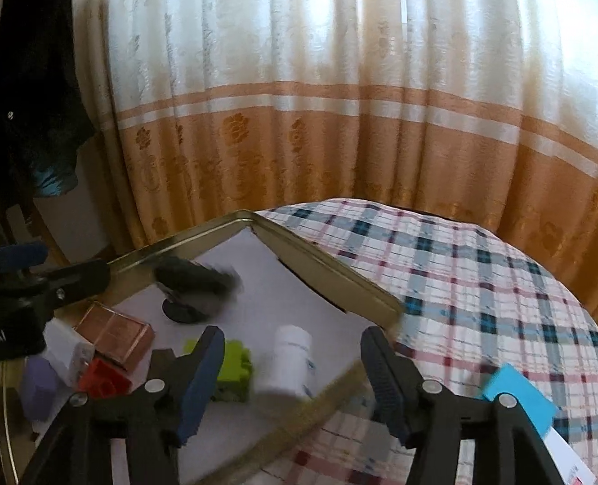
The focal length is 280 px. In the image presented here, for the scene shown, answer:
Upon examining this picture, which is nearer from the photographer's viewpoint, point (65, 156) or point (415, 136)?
point (415, 136)

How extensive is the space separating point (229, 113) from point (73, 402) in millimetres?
683

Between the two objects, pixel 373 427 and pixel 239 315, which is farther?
pixel 239 315

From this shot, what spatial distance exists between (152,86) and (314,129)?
1.863ft

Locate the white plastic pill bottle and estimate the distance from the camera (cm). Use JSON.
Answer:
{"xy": [288, 368], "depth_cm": 14.2}

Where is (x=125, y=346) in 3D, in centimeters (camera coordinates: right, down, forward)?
(-12.8, 7.5, 16.5)

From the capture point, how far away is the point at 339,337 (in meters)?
0.201

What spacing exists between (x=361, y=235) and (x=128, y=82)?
0.896 m

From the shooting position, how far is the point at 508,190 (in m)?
0.398

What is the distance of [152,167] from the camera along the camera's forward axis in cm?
83.3

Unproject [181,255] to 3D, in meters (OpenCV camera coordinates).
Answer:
(-0.116, 0.012, 0.255)

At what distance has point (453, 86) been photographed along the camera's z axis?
37.9cm

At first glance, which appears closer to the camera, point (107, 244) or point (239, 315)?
point (239, 315)

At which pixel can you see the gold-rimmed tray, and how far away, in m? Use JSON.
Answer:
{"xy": [333, 274], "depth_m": 0.222}

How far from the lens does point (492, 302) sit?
229 millimetres

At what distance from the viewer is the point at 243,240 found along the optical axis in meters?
0.285

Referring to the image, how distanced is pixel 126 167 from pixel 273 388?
1021 millimetres

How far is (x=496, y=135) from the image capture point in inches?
14.44

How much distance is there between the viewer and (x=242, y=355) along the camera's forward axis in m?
0.154
